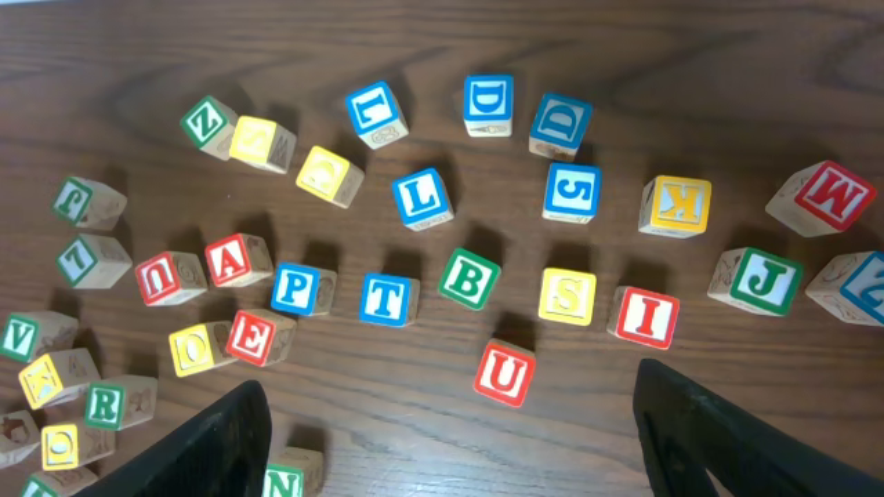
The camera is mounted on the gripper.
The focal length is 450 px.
### Along the tool's pointing axis, how far past the tip is the blue block near column 384, row 304? [mm] Leave out the unit.
169

### Distance the end effector must still advance to come level with the yellow block near column 569, row 285? [mm] Leave out the unit.
158

### Tell me the sideways offset of the yellow block near column 569, row 285 relative to the end effector. [mm] Leave out the unit. Positive means right.
76

### For alignment with the blue block near column 384, row 304, what lateral step should the arm take? [mm] Leave out the unit. Count right as positive.
-34

